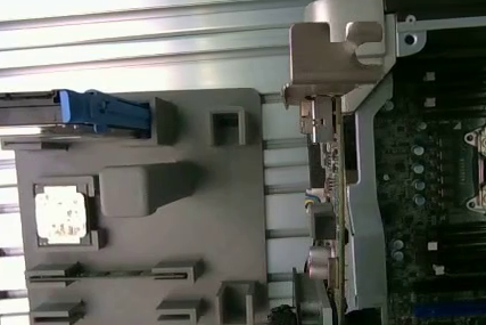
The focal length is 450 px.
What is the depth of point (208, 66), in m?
0.39
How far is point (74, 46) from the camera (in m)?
0.39
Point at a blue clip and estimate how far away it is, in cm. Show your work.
Location: (96, 108)
Edges: (104, 131), (105, 94)
Size in pixels = √((105 - 104)² + (131 - 94)²) = 37 px
Physical size ≈ 2.2 cm
Depth = focal length × physical size / size in pixels = 450 × 2.2 / 37 = 26.8 cm
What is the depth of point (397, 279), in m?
0.38
